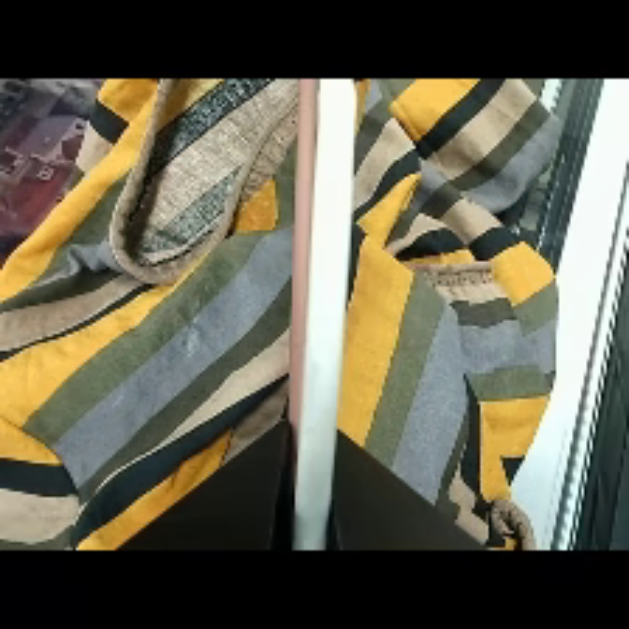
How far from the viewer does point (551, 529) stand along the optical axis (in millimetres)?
339

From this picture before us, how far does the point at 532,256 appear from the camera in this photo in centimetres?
34.4

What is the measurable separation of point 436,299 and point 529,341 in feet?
0.283

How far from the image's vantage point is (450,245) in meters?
0.334

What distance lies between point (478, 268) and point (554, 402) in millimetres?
100

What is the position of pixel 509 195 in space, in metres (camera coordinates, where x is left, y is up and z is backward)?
(-0.122, 0.074, -0.382)

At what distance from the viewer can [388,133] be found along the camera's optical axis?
32.8 cm

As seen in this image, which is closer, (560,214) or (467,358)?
(467,358)

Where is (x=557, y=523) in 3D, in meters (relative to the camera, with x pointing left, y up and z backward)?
(-0.133, -0.100, -0.341)

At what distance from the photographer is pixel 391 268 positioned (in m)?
0.267

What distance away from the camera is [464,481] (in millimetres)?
284

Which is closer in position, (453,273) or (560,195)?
(453,273)

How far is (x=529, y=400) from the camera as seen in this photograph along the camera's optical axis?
331 millimetres

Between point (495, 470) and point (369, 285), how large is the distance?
0.116 metres

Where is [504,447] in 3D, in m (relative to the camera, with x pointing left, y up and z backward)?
(-0.101, -0.059, -0.324)

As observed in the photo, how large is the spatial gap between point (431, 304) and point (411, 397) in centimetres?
3.9

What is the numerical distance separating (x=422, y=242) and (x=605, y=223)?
0.179 meters

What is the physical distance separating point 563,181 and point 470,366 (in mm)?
206

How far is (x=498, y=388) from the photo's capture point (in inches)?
12.75

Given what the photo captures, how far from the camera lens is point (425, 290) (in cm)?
27.0
